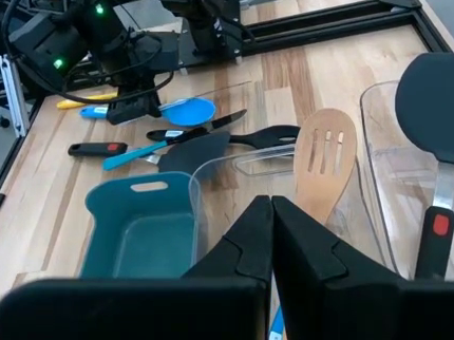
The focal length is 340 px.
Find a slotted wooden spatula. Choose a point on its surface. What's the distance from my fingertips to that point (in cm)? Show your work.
Where the fingertips would meet: at (272, 209), depth ≈ 10.9 cm
Slotted wooden spatula: at (323, 161), depth ≈ 33.3 cm
Ahead = object depth - fingertip depth = 33.3 - 10.9 = 22.4 cm
Right of the fingertips ≈ 7.2 cm
Down from the fingertips ≈ -0.9 cm
Distance = sqrt(ahead^2 + right^2 + down^2) = sqrt(22.4^2 + 7.2^2 + (-0.9)^2) = 23.5 cm
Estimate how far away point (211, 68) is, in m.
0.638
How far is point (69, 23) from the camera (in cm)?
38.6
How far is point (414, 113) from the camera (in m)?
0.368
